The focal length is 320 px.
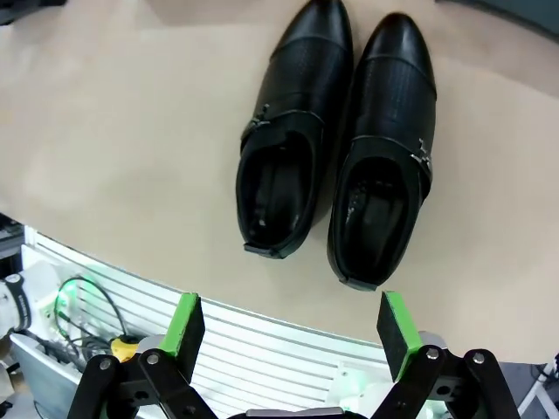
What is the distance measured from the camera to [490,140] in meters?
0.282

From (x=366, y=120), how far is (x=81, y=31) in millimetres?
463

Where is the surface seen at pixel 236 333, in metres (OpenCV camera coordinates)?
(-0.078, 0.210, 0.533)

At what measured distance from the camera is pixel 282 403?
21.03 inches

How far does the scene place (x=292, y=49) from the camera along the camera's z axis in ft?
0.888

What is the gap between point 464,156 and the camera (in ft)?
0.956

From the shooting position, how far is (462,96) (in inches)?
11.10

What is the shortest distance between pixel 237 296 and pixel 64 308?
0.531 metres

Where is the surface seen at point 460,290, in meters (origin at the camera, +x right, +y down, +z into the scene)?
(0.204, 0.084, 0.311)

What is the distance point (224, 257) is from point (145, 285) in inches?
11.41

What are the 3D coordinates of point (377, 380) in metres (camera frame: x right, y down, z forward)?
(0.167, 0.282, 0.475)

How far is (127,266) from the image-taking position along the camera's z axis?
15.80 inches

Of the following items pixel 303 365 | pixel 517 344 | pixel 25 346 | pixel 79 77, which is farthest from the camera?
pixel 25 346

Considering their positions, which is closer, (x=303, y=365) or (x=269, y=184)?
(x=269, y=184)

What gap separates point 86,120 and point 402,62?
41.7 centimetres

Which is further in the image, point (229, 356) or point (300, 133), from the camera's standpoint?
point (229, 356)

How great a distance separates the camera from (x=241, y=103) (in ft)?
1.101

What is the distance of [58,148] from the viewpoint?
40.6cm

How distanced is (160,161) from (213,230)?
0.110m

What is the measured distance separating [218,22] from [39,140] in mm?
361

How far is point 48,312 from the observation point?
55.7 centimetres

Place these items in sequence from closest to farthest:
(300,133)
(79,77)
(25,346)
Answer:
(300,133)
(79,77)
(25,346)

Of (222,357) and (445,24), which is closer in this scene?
(445,24)
